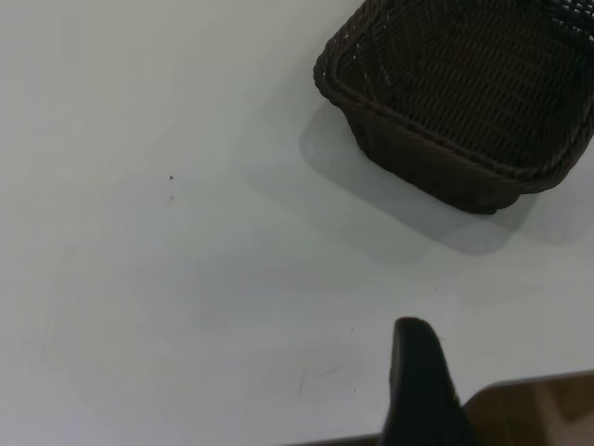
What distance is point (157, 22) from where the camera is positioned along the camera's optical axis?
59.3cm

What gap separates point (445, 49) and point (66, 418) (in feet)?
1.493

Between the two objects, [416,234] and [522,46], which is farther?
[522,46]

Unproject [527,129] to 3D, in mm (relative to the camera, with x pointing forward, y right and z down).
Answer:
(503, 197, -88)

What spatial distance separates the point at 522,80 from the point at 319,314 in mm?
289

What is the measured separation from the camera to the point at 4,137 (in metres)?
0.530

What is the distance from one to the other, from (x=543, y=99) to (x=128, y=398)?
43.2cm

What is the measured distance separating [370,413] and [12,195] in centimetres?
35.5

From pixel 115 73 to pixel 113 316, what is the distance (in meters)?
0.250

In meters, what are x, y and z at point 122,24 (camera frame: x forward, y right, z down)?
(0.592, -0.187, -0.212)

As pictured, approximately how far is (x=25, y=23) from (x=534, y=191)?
524mm

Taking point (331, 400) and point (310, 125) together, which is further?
point (310, 125)

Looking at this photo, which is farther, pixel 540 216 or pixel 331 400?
pixel 540 216

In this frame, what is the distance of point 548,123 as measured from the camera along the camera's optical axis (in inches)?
19.80

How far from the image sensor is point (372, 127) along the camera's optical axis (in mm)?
414

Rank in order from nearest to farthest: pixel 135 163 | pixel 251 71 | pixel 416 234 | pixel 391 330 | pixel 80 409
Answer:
pixel 391 330
pixel 80 409
pixel 416 234
pixel 135 163
pixel 251 71

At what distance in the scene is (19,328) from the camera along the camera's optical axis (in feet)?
1.475

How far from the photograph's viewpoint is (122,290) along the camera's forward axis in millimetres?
463

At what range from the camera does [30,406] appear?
42.3 centimetres

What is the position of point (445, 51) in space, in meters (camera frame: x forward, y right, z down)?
(0.544, 0.135, -0.170)

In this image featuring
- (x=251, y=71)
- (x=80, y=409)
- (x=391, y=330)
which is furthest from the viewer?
(x=251, y=71)

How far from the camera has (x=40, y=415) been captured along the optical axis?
16.55 inches

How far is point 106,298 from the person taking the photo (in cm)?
46.0
